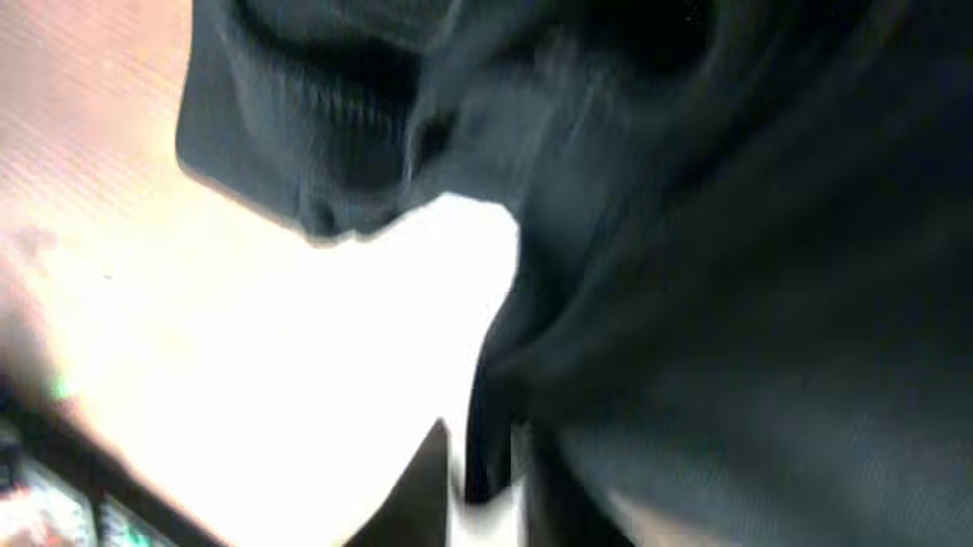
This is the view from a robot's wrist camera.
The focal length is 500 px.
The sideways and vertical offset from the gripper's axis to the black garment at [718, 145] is 5.6 cm to the right and 5.0 cm up.
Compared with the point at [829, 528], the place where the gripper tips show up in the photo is higher.
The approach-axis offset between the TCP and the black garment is 4.7 cm.
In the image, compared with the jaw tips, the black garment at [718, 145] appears higher.
